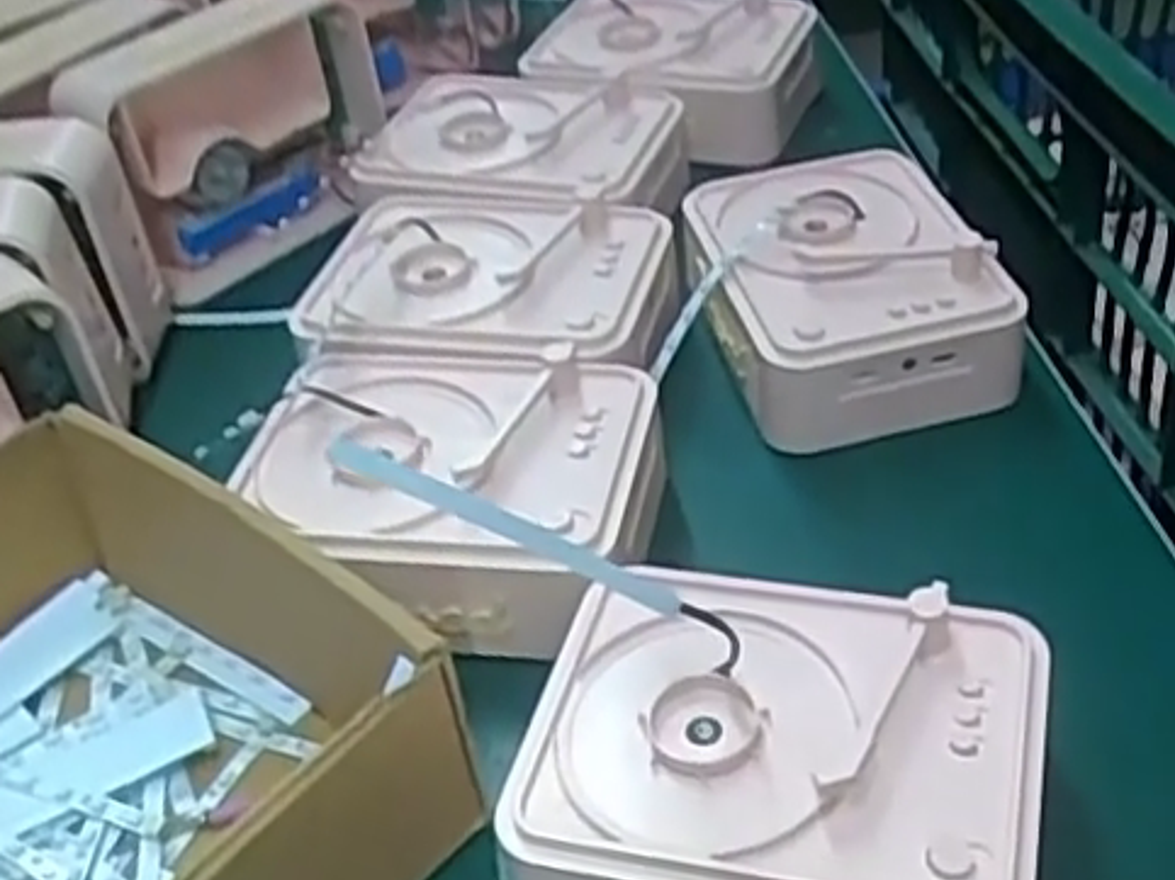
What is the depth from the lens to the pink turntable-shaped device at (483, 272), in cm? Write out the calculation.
Opposite edges: (303, 291), (678, 306)
Physical size across the view: about 14.3 cm
Size in the image = sqrt((678 - 303)^2 + (306 - 291)^2) = 375 px
Focal length: about 1390 px
Distance = focal length * physical size / size in the image = 1390 * 14.3 / 375 = 53.0 cm
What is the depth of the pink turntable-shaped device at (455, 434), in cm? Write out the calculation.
Opposite edges: (227, 481), (666, 481)
Physical size across the view: about 14.0 cm
Size in the image = 666 - 227 = 439 px
Distance = focal length * physical size / size in the image = 1390 * 14.0 / 439 = 44.3 cm
